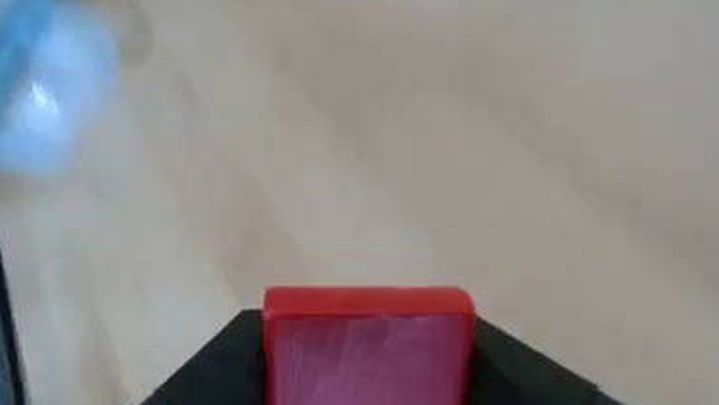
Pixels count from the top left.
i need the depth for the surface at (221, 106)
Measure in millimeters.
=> 382 mm
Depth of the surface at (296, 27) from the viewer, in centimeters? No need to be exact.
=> 36 cm
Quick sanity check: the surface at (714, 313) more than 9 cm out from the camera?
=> yes
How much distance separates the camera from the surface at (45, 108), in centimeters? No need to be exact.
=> 42 cm
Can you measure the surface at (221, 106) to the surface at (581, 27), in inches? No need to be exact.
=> 9 in
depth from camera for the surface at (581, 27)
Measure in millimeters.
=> 247 mm
